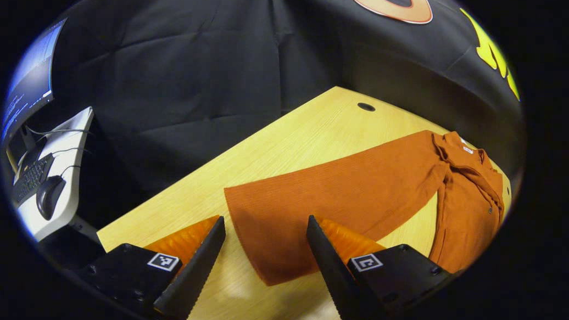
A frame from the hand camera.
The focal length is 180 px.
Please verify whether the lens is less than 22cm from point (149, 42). No
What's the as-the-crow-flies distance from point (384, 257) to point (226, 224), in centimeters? About 14.2cm
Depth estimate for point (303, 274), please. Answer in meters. About 0.123m
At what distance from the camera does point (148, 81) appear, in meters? About 0.373m
